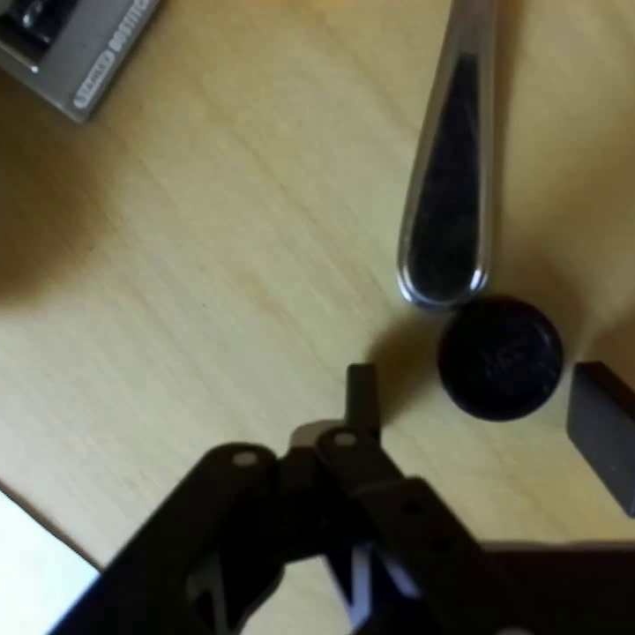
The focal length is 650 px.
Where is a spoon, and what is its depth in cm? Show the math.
Pixel: (455, 153)
Opposite edges: (416, 152), (495, 156)
Span in pixels = sqrt((495 - 416)**2 + (156 - 152)**2) = 79 px
True span ~ 1.9 cm
Depth = focal length * true span / span in pixels = 650 * 1.9 / 79 = 15.6 cm
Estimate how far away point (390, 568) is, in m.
0.087
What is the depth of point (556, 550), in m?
0.096
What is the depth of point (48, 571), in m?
0.179
